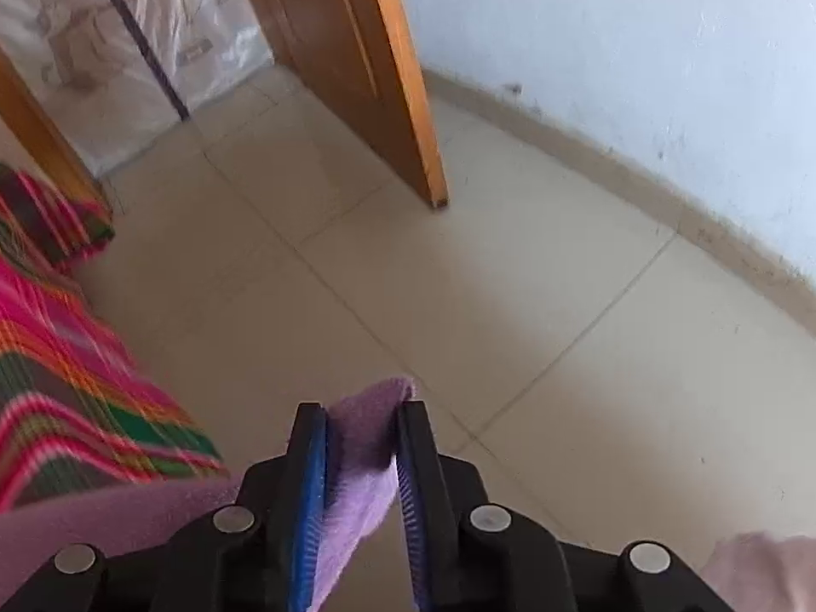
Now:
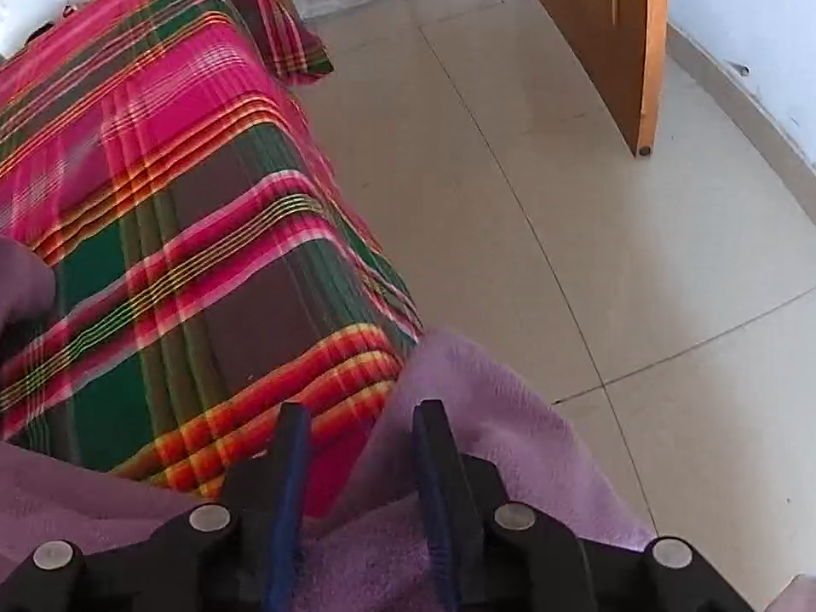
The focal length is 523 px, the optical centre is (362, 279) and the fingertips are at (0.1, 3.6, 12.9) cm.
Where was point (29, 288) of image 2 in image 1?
out of view
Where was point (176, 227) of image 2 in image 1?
out of view
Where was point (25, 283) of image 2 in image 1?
out of view
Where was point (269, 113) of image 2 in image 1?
[8, 339]
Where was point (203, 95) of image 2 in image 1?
out of view
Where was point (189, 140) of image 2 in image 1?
out of view
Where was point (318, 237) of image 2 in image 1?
[51, 455]
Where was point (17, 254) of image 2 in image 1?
out of view
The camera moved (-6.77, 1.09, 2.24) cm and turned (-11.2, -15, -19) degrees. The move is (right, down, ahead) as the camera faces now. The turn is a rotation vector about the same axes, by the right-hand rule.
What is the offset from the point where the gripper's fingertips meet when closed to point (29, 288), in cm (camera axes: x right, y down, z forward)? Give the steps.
In image 1: out of view, so can't triangulate
Estimated depth ≈ 20.0 cm
Right of the camera ≈ -15.0 cm
Down from the camera ≈ 0.4 cm
From the fingertips = (right, down, depth) - fingertips = (-15.0, 0.4, 20.0) - (0.1, 3.6, 12.9) = (-15.1, -3.2, 7.1) cm
Between the fingers? no
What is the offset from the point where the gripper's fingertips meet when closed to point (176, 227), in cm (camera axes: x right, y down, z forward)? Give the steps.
In image 1: out of view, so can't triangulate
Estimated depth ≈ 20.4 cm
Right of the camera ≈ -7.6 cm
Down from the camera ≈ -2.1 cm
From the fingertips = (right, down, depth) - fingertips = (-7.6, -2.1, 20.4) - (0.1, 3.6, 12.9) = (-7.7, -5.7, 7.5) cm
Between the fingers? no
